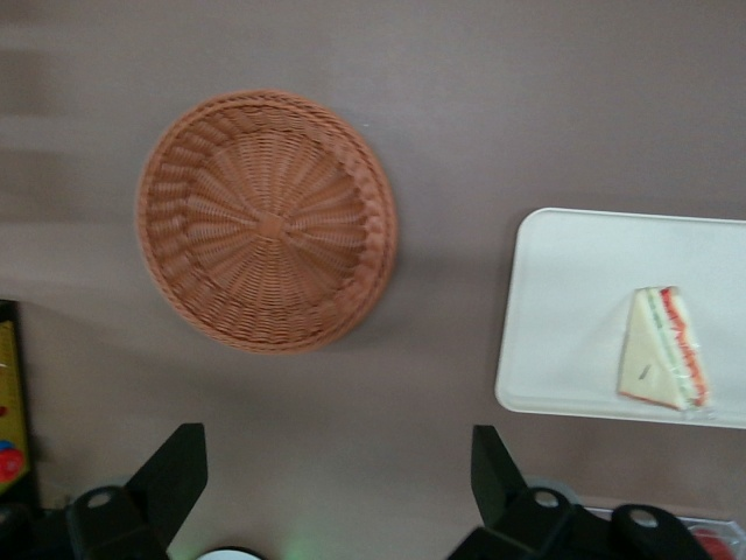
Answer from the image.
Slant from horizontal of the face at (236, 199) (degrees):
1°
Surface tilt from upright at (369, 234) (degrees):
39°
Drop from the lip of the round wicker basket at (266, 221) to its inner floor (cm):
4.7 cm
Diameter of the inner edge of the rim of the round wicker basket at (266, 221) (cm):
27.5 cm
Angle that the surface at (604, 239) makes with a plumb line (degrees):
90°
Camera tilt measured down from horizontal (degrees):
76°
